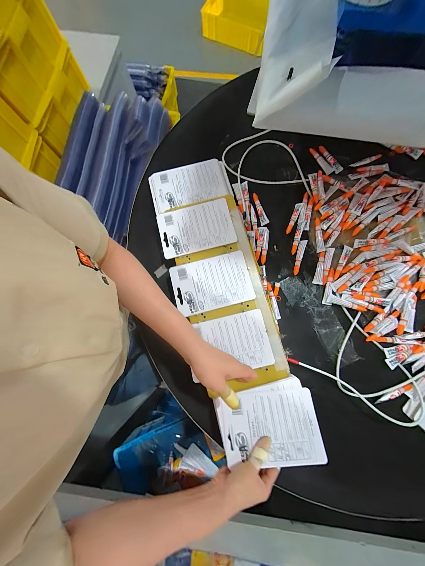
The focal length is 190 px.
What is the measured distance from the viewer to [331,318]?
0.44 metres

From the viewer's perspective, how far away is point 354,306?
433mm

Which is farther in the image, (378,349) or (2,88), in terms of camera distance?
(2,88)

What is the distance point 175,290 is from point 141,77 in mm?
1387

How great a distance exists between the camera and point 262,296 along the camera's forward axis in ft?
1.34

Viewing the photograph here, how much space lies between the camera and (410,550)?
1.172ft

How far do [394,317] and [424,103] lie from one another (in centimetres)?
39.3

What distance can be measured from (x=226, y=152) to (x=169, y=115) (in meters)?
0.37

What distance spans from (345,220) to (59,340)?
58.4 centimetres

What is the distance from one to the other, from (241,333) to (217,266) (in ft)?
0.49

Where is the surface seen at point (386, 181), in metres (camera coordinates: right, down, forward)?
(0.433, -0.253, 0.483)

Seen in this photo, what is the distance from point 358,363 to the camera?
42.4 centimetres

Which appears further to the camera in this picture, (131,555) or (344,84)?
(344,84)

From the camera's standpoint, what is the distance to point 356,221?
470 millimetres

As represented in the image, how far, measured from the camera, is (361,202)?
0.47 m

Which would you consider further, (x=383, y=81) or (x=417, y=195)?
(x=417, y=195)

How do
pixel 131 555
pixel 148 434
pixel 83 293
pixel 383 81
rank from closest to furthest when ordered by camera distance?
pixel 83 293 → pixel 131 555 → pixel 383 81 → pixel 148 434

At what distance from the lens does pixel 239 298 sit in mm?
410

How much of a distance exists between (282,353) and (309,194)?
39.5 cm

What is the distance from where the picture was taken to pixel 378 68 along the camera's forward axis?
1.018ft

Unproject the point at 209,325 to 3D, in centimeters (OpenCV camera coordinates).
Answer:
(-0.7, 8.8, 40.3)

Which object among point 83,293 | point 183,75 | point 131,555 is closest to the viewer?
point 83,293

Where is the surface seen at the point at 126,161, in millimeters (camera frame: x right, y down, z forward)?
(-314, -443, 708)
